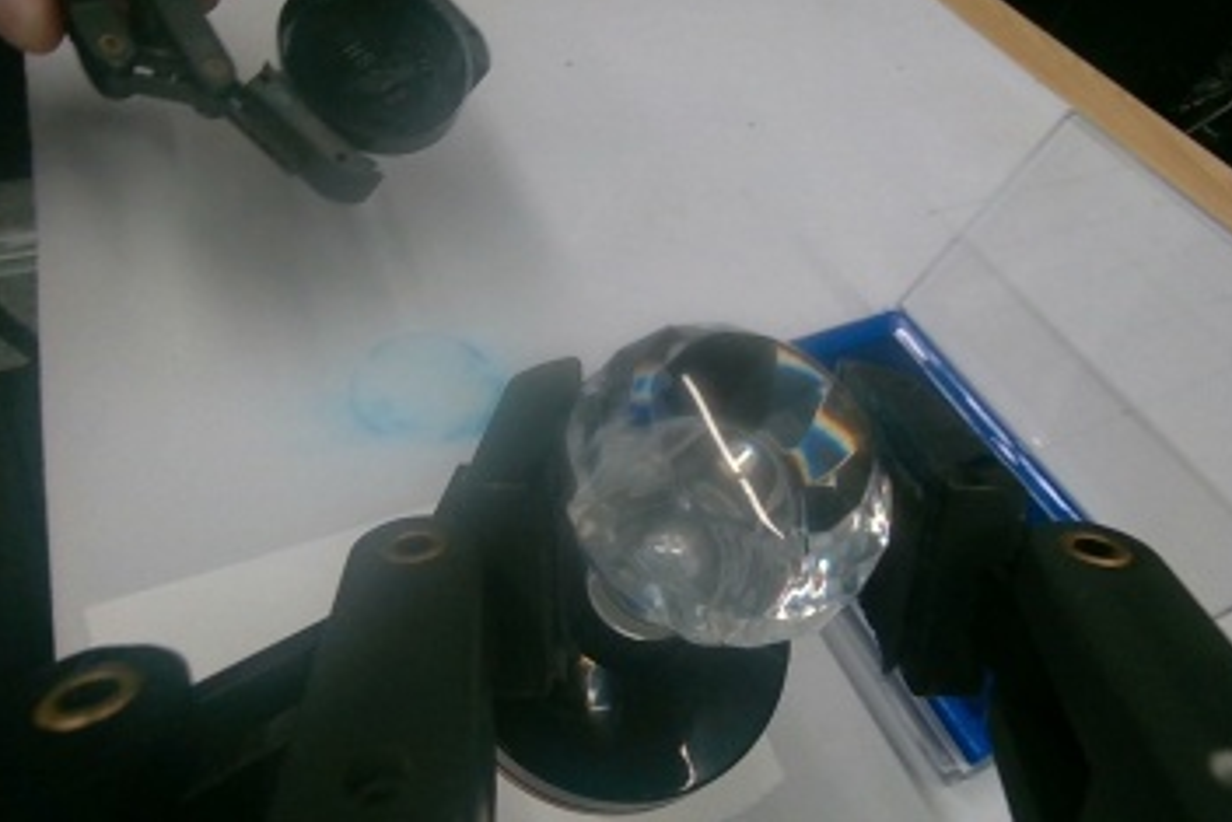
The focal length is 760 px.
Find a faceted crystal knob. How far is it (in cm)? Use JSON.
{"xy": [733, 484], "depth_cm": 7.9}
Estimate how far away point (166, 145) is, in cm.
29.6
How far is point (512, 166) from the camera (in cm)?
32.0
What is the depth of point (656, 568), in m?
0.079
